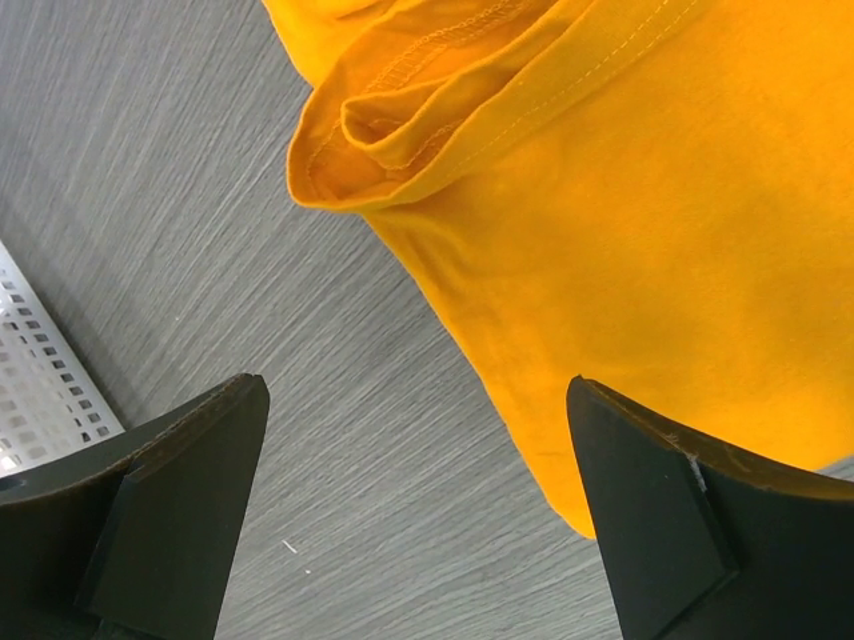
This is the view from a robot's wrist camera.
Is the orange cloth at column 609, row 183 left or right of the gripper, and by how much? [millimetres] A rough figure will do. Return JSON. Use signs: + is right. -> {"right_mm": 60}
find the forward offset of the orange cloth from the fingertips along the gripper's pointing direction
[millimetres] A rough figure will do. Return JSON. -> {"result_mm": 55}
